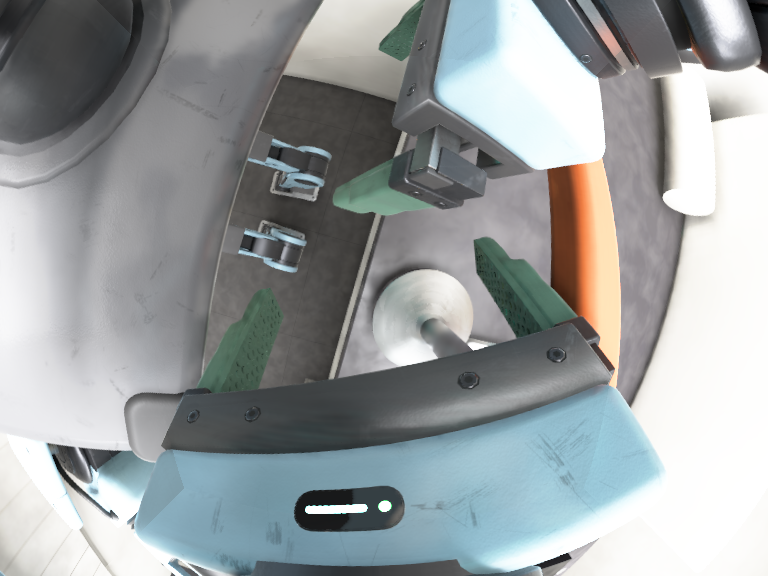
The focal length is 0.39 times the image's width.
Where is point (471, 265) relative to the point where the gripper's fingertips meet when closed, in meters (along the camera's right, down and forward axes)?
(0.107, -0.022, 0.177)

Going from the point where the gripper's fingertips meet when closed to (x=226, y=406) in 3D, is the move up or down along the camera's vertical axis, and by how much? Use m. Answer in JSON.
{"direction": "down", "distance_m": 0.035}

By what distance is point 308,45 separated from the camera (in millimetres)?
776

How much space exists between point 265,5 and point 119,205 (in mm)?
99

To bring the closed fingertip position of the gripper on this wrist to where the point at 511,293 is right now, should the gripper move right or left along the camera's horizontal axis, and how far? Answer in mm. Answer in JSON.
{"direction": "right", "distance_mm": 54}

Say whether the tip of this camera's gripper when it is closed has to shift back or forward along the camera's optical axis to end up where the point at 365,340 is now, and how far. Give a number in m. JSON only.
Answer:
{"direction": "forward", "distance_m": 0.176}

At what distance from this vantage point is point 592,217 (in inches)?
3.94

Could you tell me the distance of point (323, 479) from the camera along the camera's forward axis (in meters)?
0.044

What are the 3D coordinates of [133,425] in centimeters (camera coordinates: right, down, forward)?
(-11.2, 6.1, 8.8)

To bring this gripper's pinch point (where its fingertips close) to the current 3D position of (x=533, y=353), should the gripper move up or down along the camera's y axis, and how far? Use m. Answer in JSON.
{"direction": "down", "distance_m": 0.019}

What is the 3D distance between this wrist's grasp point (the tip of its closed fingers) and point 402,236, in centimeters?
17.2

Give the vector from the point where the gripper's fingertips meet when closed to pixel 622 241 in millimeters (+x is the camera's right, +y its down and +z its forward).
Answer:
(381, -69, 203)

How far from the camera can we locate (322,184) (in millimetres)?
714

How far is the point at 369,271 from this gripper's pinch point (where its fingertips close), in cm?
16.5

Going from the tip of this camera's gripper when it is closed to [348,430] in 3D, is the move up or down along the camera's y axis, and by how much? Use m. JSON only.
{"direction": "down", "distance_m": 0.033}

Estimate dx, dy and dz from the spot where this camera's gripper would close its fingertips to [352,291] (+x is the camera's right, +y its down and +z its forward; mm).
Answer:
(-124, 19, 1064)

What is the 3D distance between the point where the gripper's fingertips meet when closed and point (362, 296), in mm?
169

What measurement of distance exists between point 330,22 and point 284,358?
1.295m

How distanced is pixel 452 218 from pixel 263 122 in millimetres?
1128

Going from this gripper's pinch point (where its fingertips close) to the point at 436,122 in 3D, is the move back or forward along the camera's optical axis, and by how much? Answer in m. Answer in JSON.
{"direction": "back", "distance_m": 0.080}
